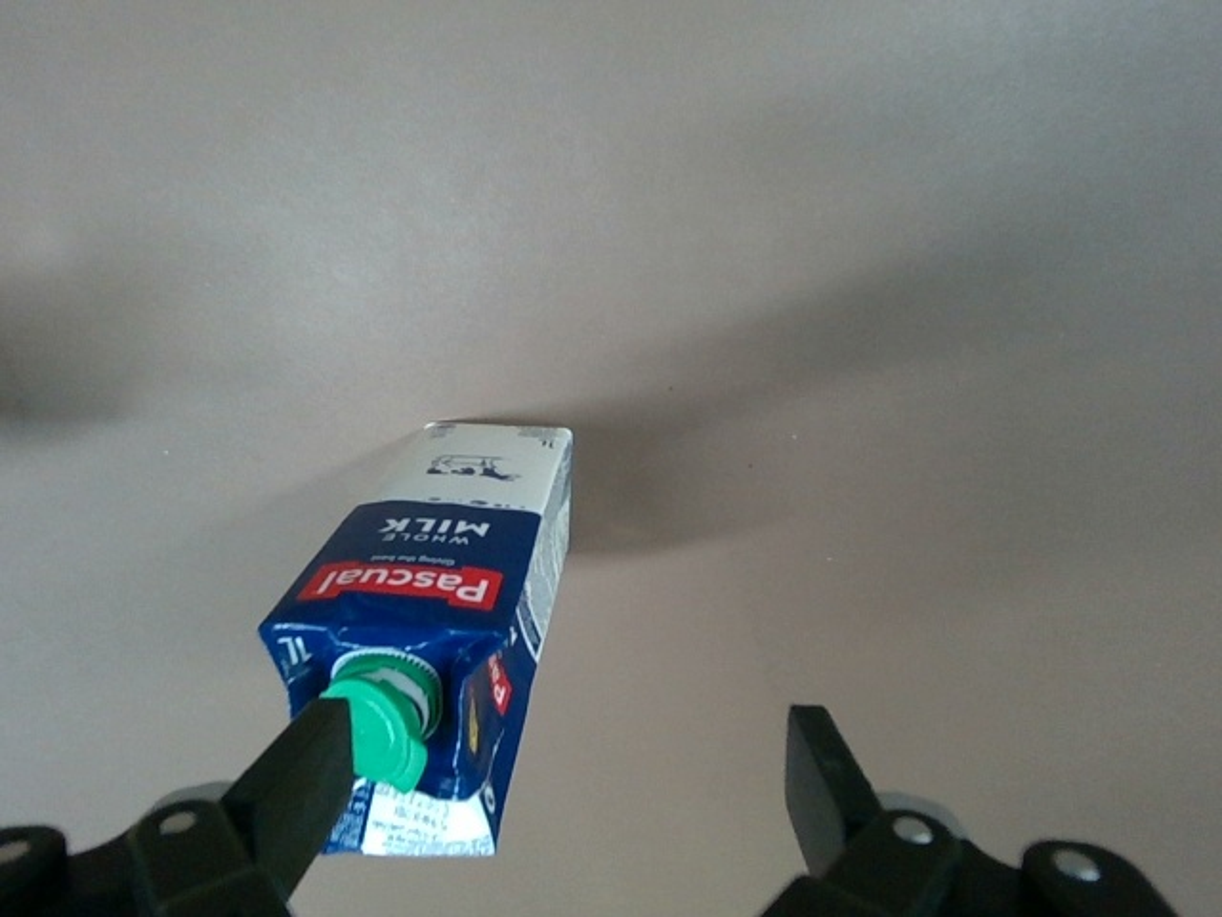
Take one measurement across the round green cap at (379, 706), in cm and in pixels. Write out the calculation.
Physical size ≈ 3.3 cm
Opposite edges: (361, 776), (394, 654)
Size in the image = √((394 − 361)² + (776 − 654)²) = 126 px
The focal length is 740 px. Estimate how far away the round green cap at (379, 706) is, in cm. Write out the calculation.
Distance = focal length × physical size / size in the image = 740 × 3.3 / 126 = 19.4 cm
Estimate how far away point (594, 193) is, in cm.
33.9
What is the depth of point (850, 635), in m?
0.42
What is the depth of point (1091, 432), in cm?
37.5
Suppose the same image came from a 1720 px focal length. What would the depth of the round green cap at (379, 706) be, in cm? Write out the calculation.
Distance = focal length × physical size / size in the image = 1720 × 3.3 / 126 = 45.0 cm
